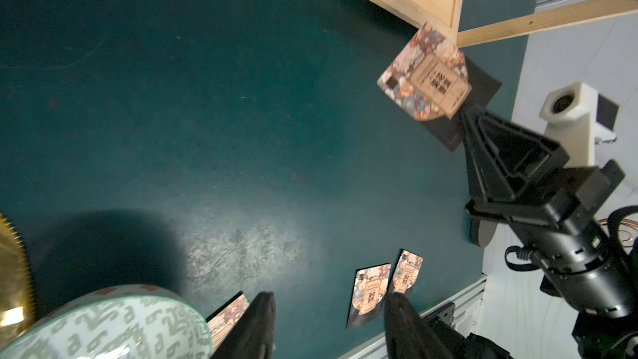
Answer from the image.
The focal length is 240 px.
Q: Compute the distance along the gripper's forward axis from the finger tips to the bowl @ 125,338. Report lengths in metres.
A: 0.05 m
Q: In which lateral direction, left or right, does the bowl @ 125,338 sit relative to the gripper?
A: left
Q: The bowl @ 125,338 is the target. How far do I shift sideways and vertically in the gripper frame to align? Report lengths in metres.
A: 0.16 m left, then 0.11 m down
